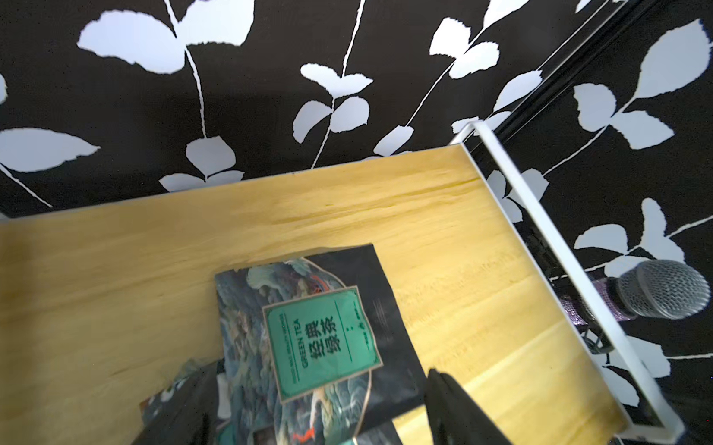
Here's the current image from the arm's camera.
What's the depth of the microphone located at column 662, row 289 in this frame?
[1] 0.282 m
[2] 0.405 m
1
How much farther off is the point at column 529, row 68 than the point at column 64, row 416?
[1] 0.735 m
[2] 0.488 m
[3] 1.108 m
2
Based on this photo, what's the distance between the point at column 22, row 378 and the microphone located at column 662, row 289?
[1] 0.775 m
[2] 0.433 m
2
Work out how far the top green bag located at column 320, row 342 is from the point at column 661, row 123.
[1] 0.224 m
[2] 0.128 m
[3] 0.684 m
[4] 0.392 m
3
